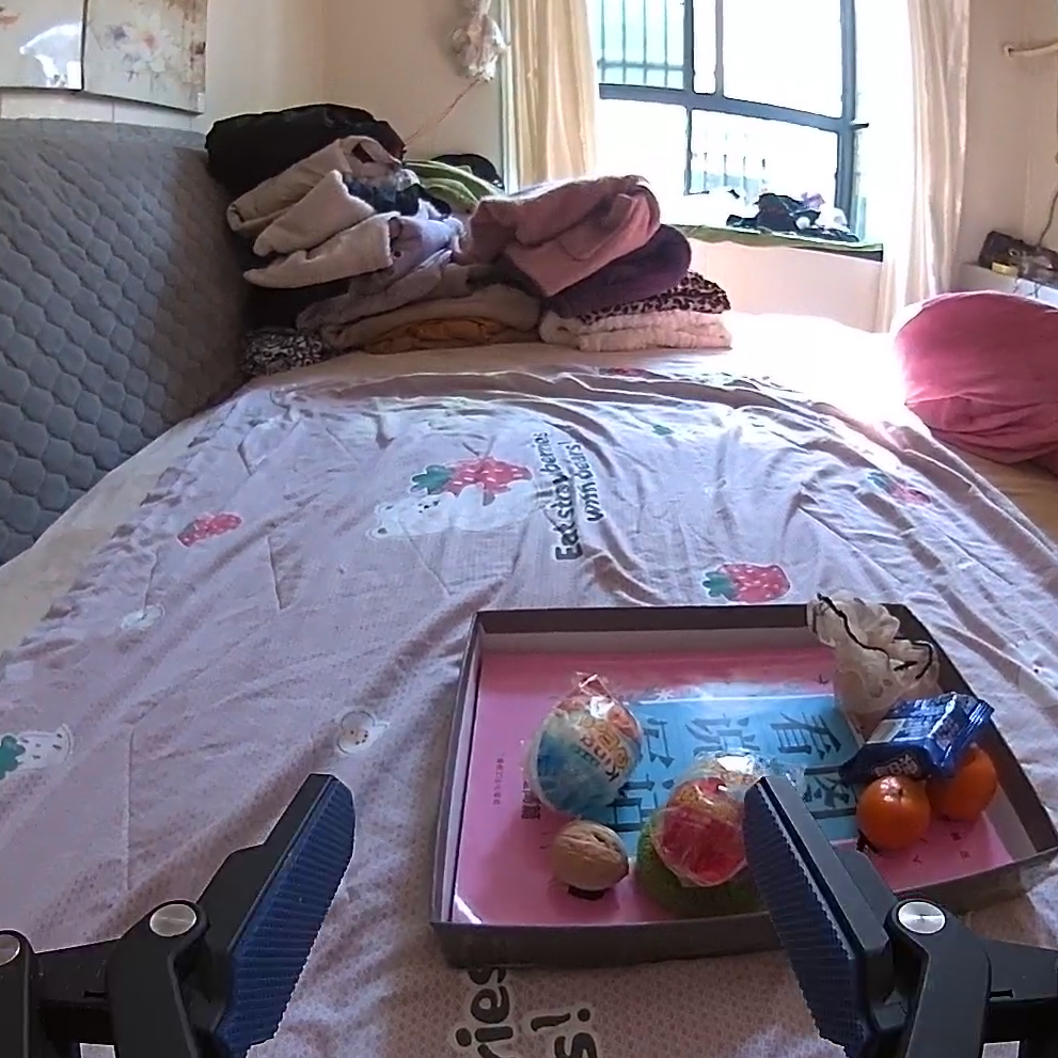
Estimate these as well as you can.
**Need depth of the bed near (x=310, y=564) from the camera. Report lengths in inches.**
About 20.0 in.

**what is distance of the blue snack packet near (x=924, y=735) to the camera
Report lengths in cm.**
About 28.7 cm.

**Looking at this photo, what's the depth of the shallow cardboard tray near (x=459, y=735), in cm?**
About 33.8 cm.

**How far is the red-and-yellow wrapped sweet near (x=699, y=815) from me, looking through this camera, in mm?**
About 247 mm.

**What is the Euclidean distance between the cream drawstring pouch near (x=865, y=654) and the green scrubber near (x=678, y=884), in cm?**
About 16.6 cm.

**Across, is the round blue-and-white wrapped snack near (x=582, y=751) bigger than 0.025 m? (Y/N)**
Y.

